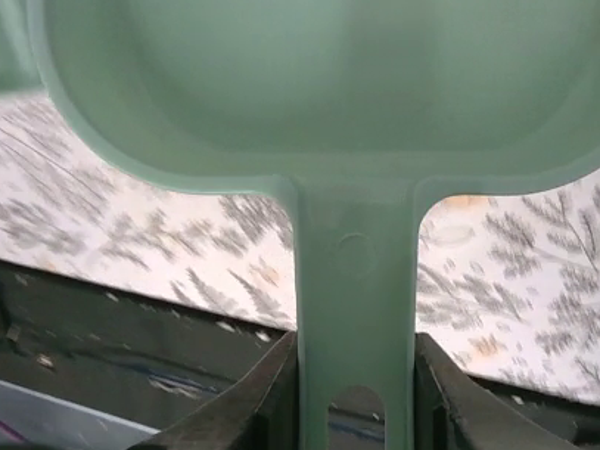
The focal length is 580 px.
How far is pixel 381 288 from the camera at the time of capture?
0.391ft

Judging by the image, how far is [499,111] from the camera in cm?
13.7

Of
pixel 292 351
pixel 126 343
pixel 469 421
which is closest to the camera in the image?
pixel 469 421

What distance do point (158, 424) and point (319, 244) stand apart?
1.226 feet

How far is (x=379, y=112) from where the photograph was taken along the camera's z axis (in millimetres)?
142

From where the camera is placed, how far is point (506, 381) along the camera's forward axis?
30.3 cm

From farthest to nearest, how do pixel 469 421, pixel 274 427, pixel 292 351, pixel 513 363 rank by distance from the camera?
pixel 513 363 → pixel 292 351 → pixel 274 427 → pixel 469 421

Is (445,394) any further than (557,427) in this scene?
No

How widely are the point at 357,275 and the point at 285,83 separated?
0.175 ft

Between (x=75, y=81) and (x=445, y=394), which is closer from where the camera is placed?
(x=445, y=394)

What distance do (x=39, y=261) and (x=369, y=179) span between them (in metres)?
0.358

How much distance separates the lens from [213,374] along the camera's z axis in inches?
15.60

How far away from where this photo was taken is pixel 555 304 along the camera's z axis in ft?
0.893

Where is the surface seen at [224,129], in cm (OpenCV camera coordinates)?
(-1.8, -2.3, 14.6)

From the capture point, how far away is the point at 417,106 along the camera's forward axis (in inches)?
5.54

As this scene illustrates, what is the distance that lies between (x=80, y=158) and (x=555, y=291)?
10.91 inches

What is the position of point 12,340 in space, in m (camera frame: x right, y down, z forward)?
(-0.226, 0.091, 0.472)

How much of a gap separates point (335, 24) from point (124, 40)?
0.050 metres

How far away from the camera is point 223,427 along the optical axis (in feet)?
0.282

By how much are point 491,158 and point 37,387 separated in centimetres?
46.8

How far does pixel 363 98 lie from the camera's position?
14.2 centimetres

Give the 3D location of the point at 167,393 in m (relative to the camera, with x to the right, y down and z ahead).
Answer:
(-0.096, 0.122, 0.423)

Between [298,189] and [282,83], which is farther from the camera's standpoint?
[282,83]
